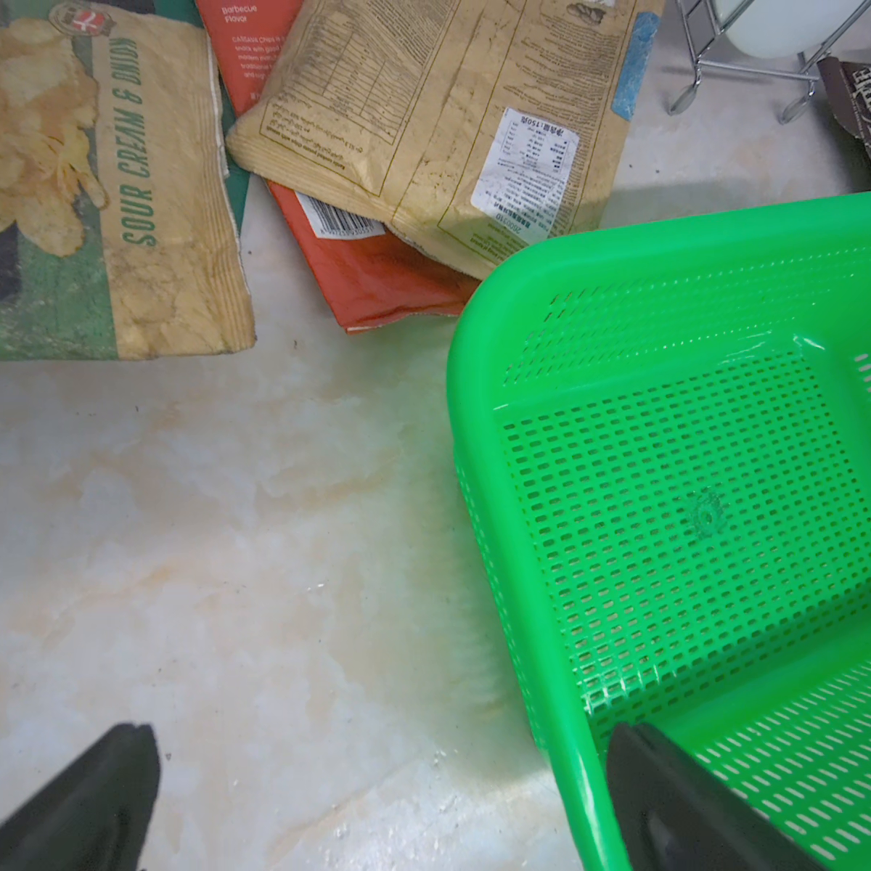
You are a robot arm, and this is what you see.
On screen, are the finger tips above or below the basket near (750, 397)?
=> Below.
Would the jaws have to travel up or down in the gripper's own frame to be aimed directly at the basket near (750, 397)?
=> Down.
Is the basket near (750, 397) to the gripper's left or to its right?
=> Right.
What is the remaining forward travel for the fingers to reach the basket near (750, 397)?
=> 9.6 in.
